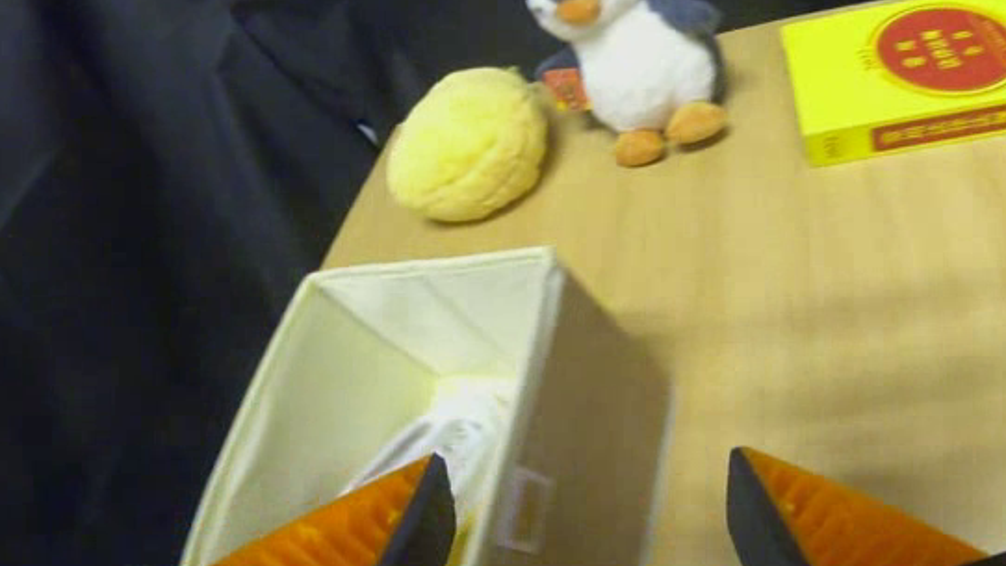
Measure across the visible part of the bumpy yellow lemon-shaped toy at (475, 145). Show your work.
True span: about 14.4 cm
Edge pixels: (392, 145), (546, 145)
Apparent span = 546 - 392 = 154 px
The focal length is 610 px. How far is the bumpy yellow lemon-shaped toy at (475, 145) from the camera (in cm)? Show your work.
Distance = focal length * true span / apparent span = 610 * 14.4 / 154 = 57.0 cm
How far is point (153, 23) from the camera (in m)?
0.80
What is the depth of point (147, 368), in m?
0.81
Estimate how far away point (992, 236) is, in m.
0.34
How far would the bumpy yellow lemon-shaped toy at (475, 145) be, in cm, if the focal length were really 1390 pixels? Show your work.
Distance = focal length * true span / apparent span = 1390 * 14.4 / 154 = 130.0 cm
